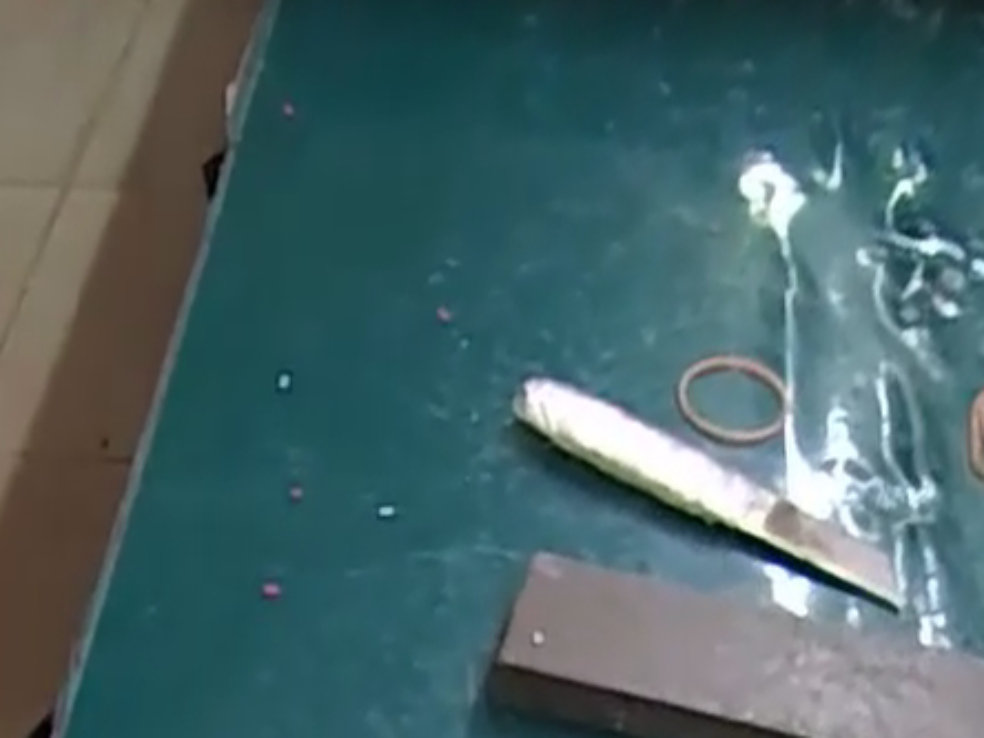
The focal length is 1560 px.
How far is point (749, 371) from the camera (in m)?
0.403
